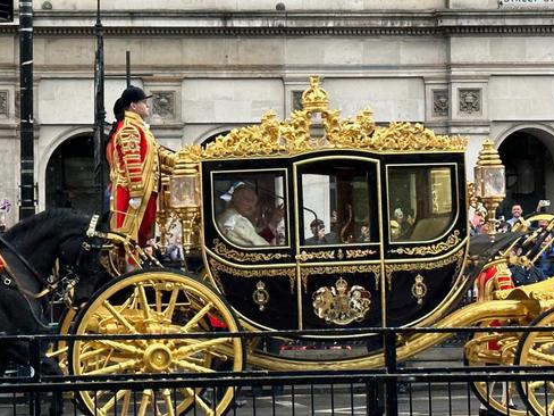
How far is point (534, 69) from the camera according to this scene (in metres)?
40.2

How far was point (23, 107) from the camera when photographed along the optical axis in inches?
988

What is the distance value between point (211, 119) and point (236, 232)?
2339cm

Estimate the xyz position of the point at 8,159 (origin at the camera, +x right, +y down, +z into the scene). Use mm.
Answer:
(-5802, -1043, 38776)

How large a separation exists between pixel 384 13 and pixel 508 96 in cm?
342

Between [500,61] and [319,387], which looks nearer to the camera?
[319,387]

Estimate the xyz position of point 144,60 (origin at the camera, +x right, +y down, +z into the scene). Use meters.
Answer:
(-2.89, -3.22, 39.25)

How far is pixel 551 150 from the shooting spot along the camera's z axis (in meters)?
41.8

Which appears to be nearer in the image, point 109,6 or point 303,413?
point 303,413

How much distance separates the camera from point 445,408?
18547mm

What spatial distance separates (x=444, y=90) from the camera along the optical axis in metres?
40.4

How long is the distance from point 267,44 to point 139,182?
23.4 metres

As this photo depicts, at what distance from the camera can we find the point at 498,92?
132 ft

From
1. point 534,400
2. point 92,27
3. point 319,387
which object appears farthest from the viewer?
point 92,27

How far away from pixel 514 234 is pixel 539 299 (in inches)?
30.1

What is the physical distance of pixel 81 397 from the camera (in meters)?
13.6

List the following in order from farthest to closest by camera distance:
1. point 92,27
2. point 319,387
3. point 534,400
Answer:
point 92,27 > point 319,387 > point 534,400

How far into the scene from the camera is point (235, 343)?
50.7 ft

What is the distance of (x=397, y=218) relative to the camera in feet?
54.1

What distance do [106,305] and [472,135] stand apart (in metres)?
25.4

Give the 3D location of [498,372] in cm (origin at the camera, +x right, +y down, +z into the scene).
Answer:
(149, 110, 1204)

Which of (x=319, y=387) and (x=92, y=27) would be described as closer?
(x=319, y=387)

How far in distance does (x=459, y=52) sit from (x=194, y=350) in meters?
25.5
